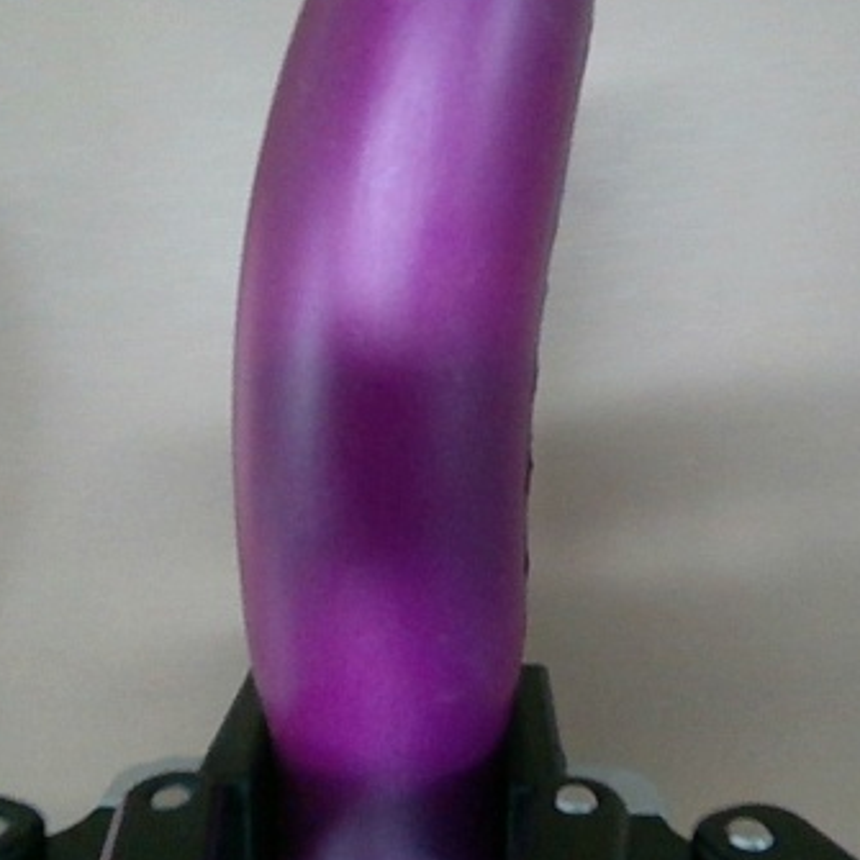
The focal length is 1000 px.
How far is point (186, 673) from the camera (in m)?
0.262
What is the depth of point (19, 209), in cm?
26.1
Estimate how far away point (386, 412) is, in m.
0.108
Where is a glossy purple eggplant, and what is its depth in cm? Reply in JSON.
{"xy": [427, 98], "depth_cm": 10.3}
